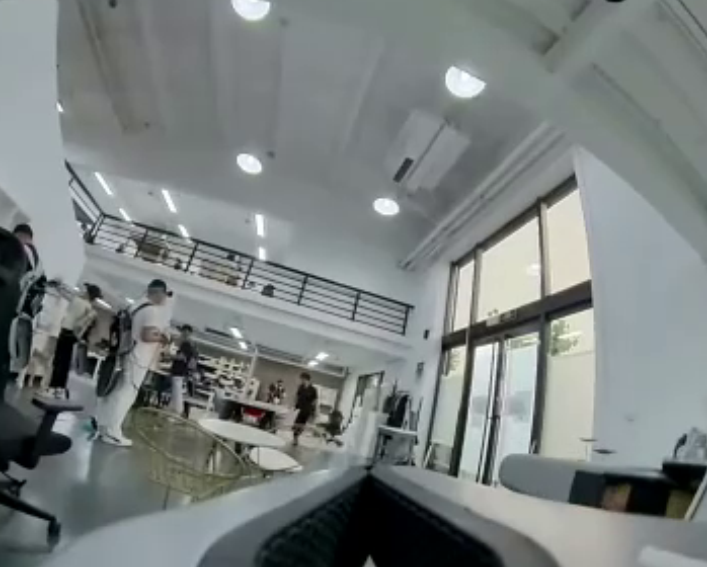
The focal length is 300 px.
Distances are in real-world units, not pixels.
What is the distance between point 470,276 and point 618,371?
377.0 cm

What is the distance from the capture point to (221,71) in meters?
4.590

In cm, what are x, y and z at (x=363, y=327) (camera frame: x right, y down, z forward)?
(21.1, 92.5, 641.4)

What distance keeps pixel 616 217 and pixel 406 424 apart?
4.524 m

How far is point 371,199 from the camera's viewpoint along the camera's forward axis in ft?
21.555

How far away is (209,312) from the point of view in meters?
6.138

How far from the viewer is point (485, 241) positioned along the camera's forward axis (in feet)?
18.339

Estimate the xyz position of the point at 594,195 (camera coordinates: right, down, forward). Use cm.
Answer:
(275.9, -108.6, 292.8)

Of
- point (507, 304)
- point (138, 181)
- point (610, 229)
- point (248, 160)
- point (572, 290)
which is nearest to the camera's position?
point (610, 229)

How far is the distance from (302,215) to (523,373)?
5704 mm

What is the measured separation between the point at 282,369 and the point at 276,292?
67.13 inches

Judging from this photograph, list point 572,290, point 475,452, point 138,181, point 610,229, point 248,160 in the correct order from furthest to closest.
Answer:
point 138,181, point 248,160, point 475,452, point 572,290, point 610,229

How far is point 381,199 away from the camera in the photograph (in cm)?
586.7

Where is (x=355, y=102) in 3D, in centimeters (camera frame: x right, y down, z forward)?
(1.9, -302.2, 474.5)

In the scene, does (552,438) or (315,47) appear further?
(315,47)

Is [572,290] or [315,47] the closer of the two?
[572,290]

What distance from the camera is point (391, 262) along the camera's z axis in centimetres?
755.1

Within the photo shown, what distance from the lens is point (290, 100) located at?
4940mm

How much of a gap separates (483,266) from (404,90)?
3346 millimetres

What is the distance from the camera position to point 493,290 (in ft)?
16.036

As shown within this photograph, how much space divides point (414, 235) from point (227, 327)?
4.742m

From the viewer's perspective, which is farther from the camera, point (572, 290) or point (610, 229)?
point (572, 290)

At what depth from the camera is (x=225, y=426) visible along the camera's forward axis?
153.8cm
